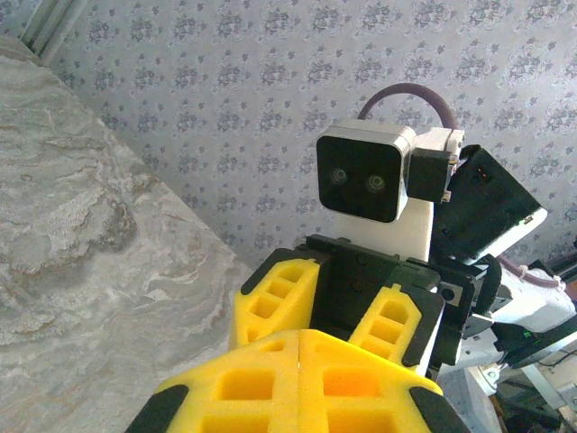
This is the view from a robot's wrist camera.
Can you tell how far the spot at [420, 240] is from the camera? 0.166 m
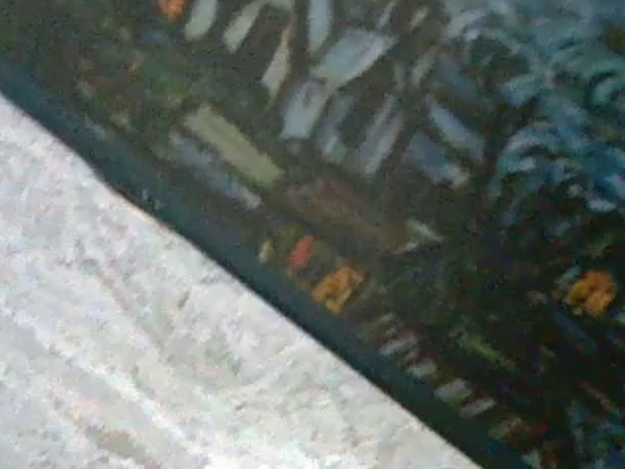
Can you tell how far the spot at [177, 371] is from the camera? 0.147 m
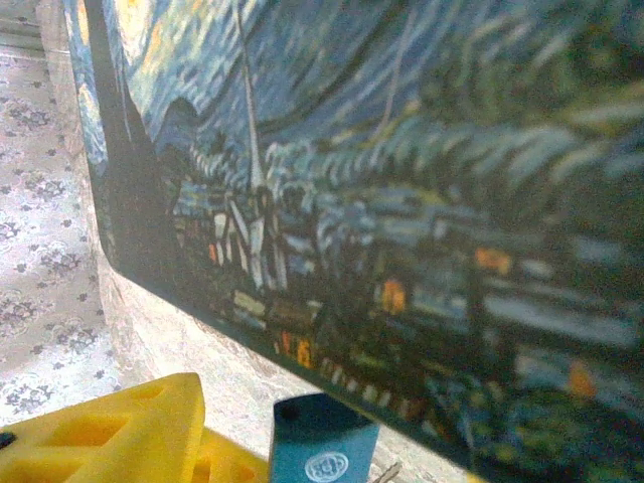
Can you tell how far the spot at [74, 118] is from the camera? 0.479 m
